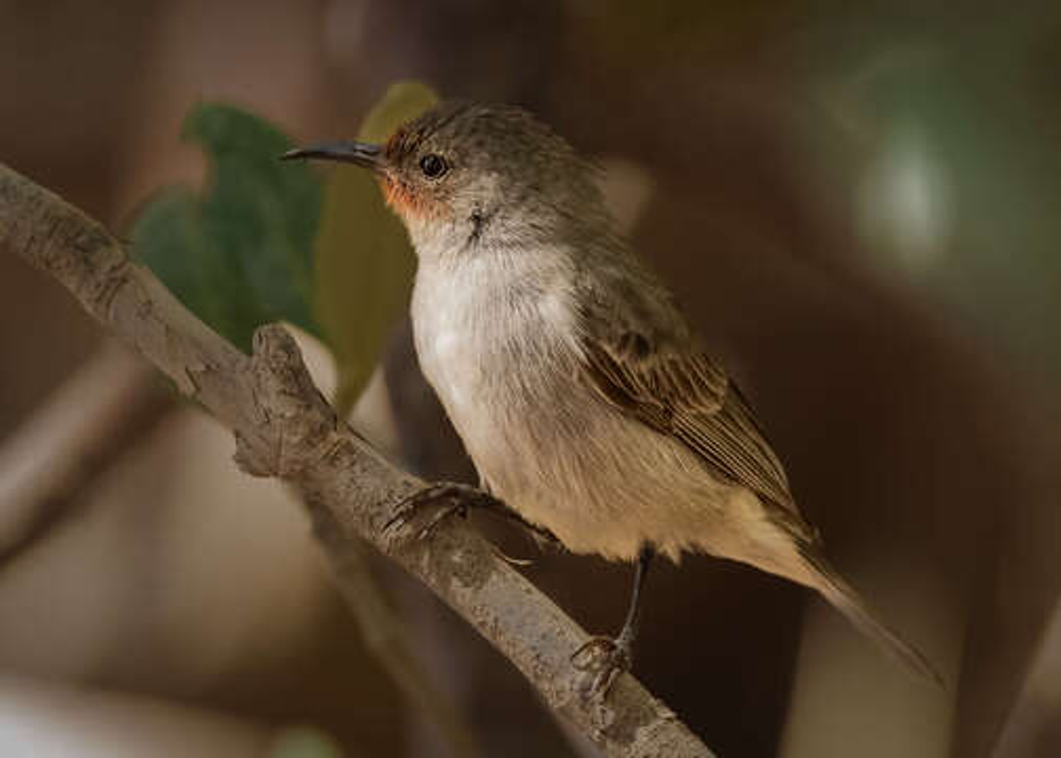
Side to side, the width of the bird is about 1.2 inches.
